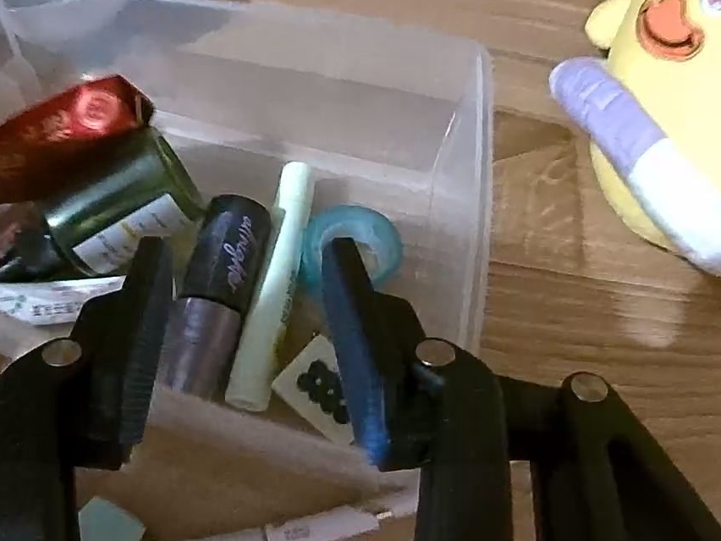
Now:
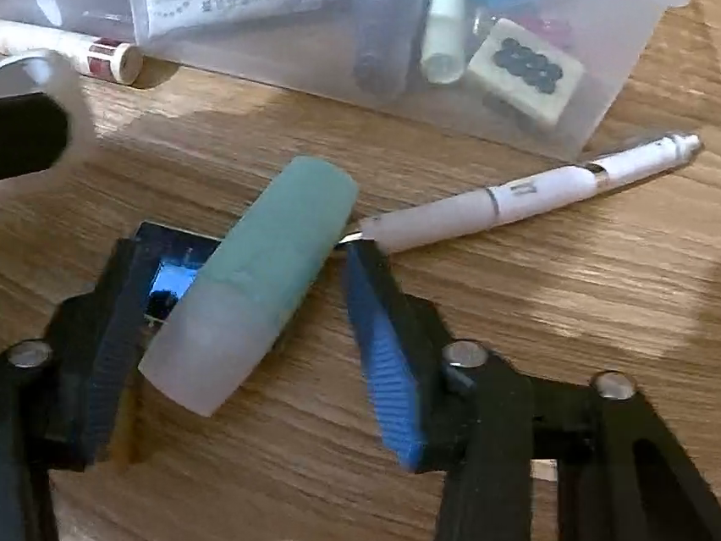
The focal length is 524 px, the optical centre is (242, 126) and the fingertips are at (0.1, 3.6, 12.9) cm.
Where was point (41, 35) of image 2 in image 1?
out of view
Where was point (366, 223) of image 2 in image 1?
out of view
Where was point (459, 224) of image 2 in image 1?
out of view
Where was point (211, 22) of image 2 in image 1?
[42, 324]
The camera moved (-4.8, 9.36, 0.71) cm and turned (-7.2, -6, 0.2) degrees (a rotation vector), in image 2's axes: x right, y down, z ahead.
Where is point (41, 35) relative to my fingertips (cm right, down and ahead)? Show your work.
Match in image 1: out of view, so can't triangulate
Depth ≈ 20.0 cm
Right of the camera ≈ -8.2 cm
Down from the camera ≈ -3.7 cm
Offset = (right, down, depth) − fingertips = (-8.2, -3.7, 20.0) − (0.1, 3.6, 12.9) = (-8.3, -7.3, 7.1) cm
Between the fingers? no
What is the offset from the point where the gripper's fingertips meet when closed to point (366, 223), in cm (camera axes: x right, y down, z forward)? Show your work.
Match in image 1: out of view, so can't triangulate
Depth ≈ 13.5 cm
Right of the camera = (x − centre x) × depth / focal length = (366 − 242) × 13.5 / 524 = 3.2 cm
Down from the camera = (y − centre y) × depth / focal length = (223 − 126) × 13.5 / 524 = 2.5 cm
Offset = (right, down, depth) − fingertips = (3.2, 2.5, 13.5) − (0.1, 3.6, 12.9) = (3.1, -1.1, 0.6) cm
Between the fingers? maybe
